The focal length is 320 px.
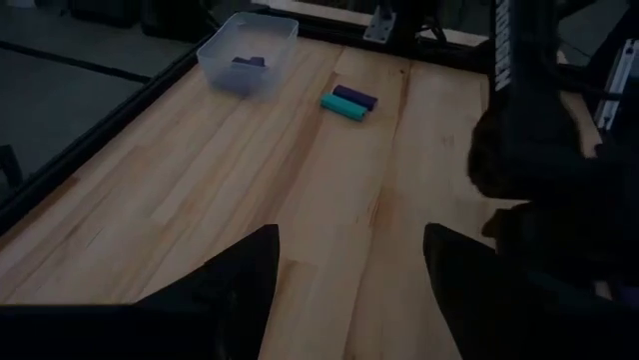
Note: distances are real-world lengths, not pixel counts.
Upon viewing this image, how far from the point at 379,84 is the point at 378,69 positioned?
0.054 metres

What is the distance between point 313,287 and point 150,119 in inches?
14.29

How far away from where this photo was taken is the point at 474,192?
17.19 inches

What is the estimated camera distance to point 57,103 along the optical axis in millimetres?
1792

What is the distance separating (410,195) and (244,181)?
0.723 ft

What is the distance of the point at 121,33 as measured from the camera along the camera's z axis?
2.339 metres

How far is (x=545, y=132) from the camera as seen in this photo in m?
0.243

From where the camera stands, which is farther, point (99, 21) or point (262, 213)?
point (99, 21)

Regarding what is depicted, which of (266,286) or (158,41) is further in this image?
(158,41)

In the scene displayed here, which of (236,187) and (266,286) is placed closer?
(266,286)

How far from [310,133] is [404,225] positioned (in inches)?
7.94

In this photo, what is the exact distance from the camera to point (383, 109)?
1.800ft

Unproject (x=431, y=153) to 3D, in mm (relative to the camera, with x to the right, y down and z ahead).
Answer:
(165, -44, 483)

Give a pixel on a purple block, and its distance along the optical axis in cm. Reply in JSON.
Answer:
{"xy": [357, 97], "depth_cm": 53.9}

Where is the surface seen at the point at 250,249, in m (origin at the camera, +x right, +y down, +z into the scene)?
(-0.018, 0.017, 0.083)

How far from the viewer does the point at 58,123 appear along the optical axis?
5.522 feet

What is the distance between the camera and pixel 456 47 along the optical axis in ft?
2.202

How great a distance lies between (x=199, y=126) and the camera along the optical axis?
49.0cm
